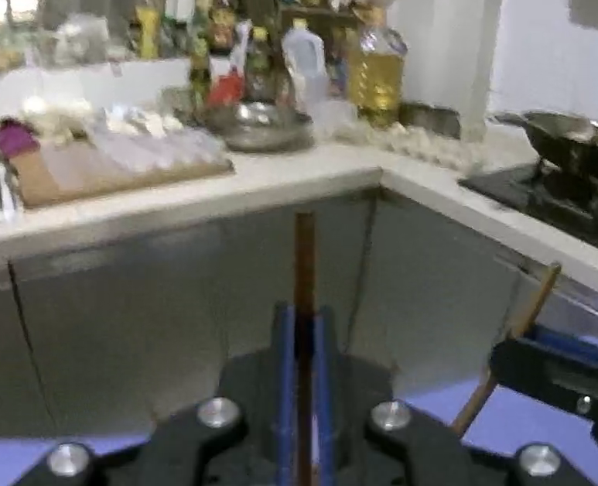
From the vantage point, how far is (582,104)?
3.495 ft

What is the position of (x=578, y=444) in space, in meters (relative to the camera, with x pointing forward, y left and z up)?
(0.475, -0.339, -0.252)

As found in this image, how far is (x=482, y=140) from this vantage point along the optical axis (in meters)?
1.28

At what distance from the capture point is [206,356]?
91.5cm

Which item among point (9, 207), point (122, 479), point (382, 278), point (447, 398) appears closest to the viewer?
point (122, 479)

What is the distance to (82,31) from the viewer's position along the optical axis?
98.1cm

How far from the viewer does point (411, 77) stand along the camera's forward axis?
4.266 feet

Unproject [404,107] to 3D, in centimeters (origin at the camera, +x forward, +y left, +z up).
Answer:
(124.7, -29.0, 36.6)

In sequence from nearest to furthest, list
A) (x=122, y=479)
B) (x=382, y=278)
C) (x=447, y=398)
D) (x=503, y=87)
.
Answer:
1. (x=122, y=479)
2. (x=447, y=398)
3. (x=382, y=278)
4. (x=503, y=87)

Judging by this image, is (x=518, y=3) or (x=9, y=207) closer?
(x=9, y=207)

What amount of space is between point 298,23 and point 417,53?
0.37m

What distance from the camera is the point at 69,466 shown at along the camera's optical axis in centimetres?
6.8

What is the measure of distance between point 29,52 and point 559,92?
1.37 metres

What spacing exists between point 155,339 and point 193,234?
20.7 centimetres

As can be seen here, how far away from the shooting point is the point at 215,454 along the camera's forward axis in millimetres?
78

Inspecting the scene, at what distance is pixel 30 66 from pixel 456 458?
3.889 ft

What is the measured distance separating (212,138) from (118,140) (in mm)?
181

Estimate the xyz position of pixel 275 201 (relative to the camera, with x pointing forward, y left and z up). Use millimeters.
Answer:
(855, 43, 74)

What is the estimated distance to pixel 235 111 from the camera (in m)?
1.06

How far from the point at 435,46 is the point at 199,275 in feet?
3.17

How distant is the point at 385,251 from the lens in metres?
1.05

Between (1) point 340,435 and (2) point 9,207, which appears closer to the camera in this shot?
(1) point 340,435

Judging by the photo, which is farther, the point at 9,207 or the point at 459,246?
the point at 459,246
